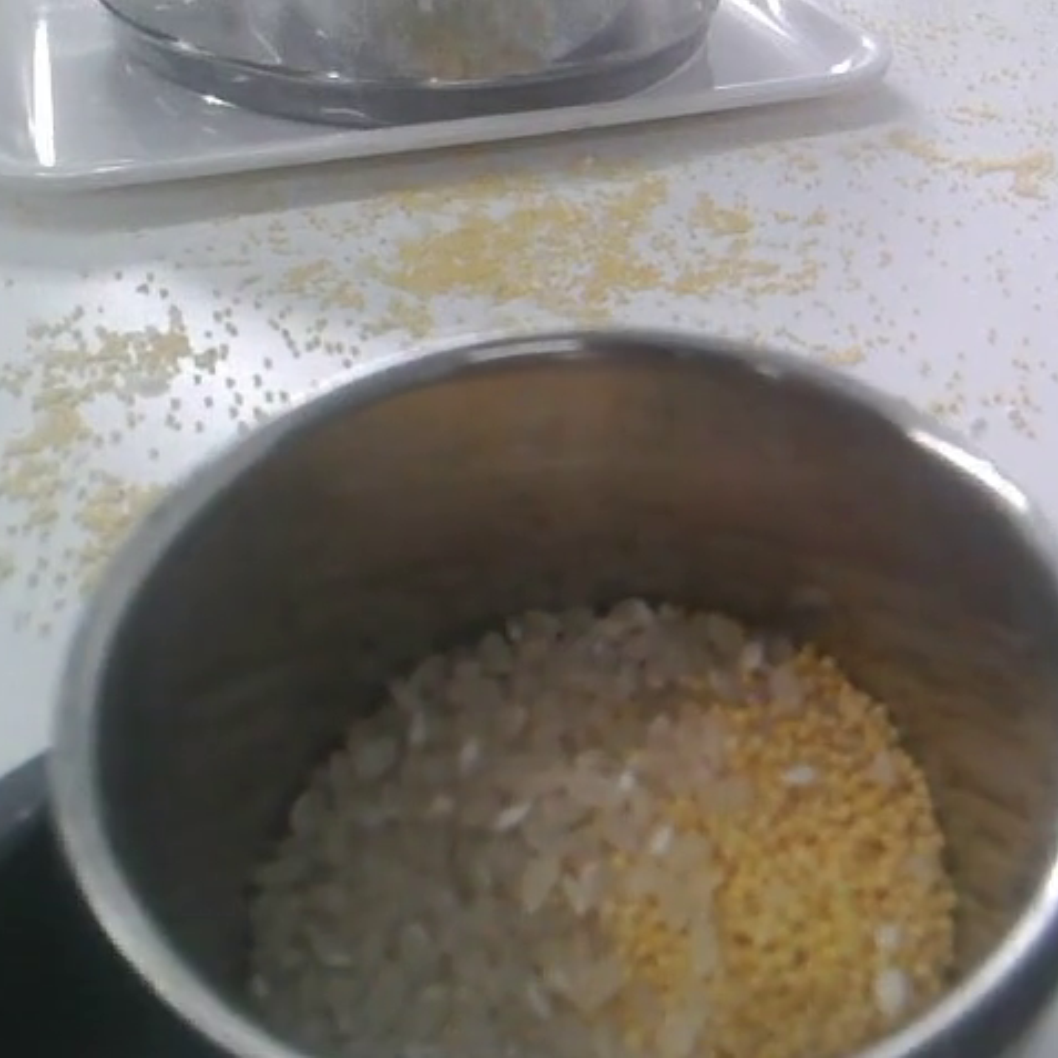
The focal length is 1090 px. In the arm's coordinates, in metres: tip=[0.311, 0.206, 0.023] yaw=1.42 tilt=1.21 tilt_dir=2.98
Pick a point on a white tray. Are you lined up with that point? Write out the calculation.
White tray: pixel (69, 116)
Going straight down, the gripper lands at: (663, 899)
Error right in the image ≈ -0.158 m
Error up in the image ≈ 0.215 m
Image right, in the arm's axes = (cos(yaw), sin(yaw)) = (cos(1.42), sin(1.42)) = (0.150, 0.989)
Image up, in the arm's axes = (-sin(yaw), cos(yaw)) = (-0.989, 0.150)
Move = error right * image right + error up * image up = -0.158 * (0.150, 0.989) + 0.215 * (-0.989, 0.150) = (-0.236, -0.124) m
Goal = tip + move = (0.311, 0.206) + (-0.236, -0.124) = (0.075, 0.082) m
Length of the move = sqrt((-0.236)^2 + (-0.124)^2) = 0.267 m
Lined up (within 0.02 m)? 0.267 >= 0.02, so no
